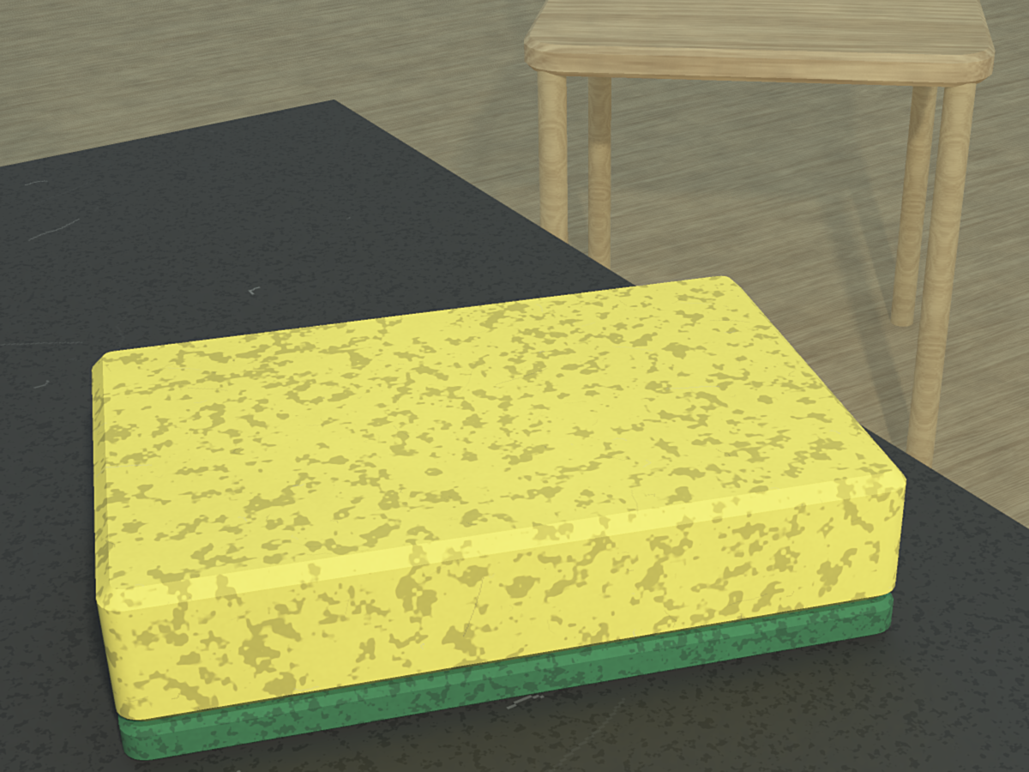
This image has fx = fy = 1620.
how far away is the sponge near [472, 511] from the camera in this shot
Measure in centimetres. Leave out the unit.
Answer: 22.2
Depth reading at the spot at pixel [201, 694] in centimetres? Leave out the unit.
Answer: 21.6
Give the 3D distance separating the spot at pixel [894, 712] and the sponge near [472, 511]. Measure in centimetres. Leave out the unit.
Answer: 6.5
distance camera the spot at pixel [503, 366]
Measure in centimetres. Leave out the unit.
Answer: 26.0
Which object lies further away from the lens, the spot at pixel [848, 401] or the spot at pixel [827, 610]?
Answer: spot at pixel [848, 401]
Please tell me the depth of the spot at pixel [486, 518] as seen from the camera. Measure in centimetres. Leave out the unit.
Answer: 22.1
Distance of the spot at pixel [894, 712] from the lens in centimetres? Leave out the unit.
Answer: 22.6
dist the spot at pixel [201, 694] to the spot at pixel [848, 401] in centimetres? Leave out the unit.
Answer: 168.0
